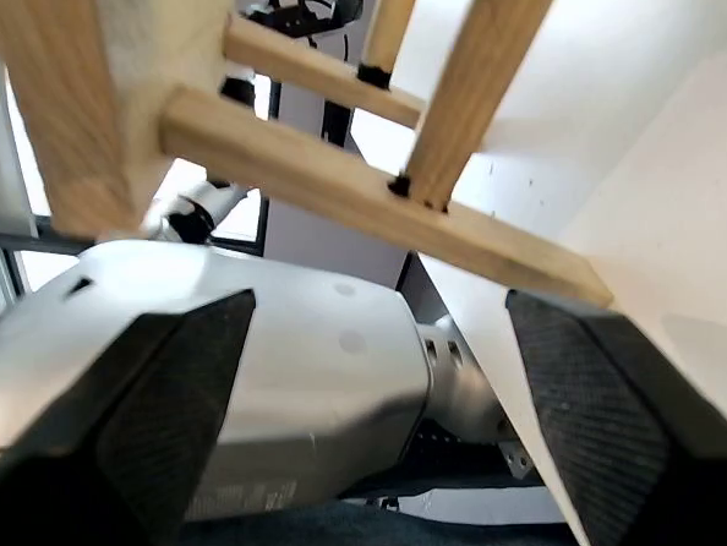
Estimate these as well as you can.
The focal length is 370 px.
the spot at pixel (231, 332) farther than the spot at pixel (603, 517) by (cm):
3
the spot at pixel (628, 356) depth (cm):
6
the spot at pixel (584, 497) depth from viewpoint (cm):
7
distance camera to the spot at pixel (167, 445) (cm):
6
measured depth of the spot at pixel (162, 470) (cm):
6
